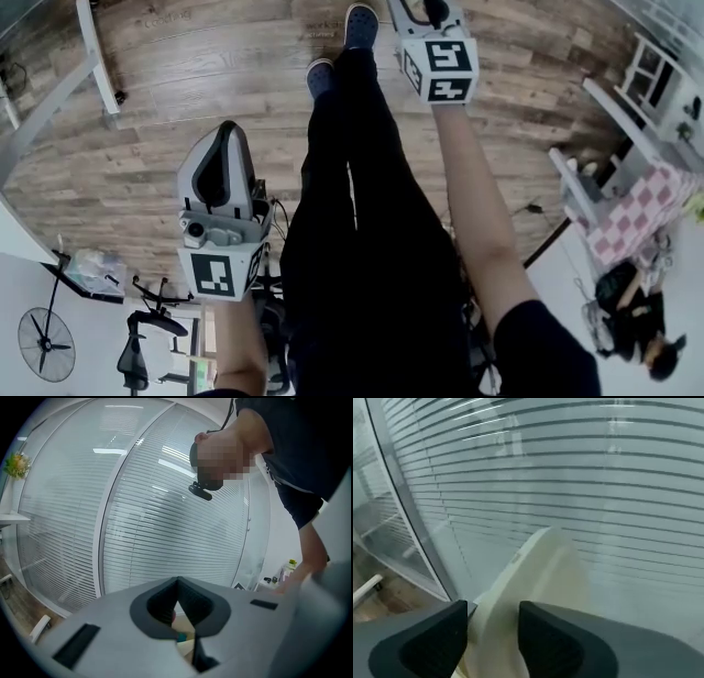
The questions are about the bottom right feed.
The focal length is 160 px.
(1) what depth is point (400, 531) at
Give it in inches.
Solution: Its depth is about 20.9 in.
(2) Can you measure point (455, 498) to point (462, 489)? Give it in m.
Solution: Looks like 0.040 m.
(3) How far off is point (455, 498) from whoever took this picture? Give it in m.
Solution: I'd say 0.350 m.
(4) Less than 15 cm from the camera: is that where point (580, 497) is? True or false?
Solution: False
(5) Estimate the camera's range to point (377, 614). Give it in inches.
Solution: 24.3 in, roughly.
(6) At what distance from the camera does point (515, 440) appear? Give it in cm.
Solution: Depth: 22.2 cm.
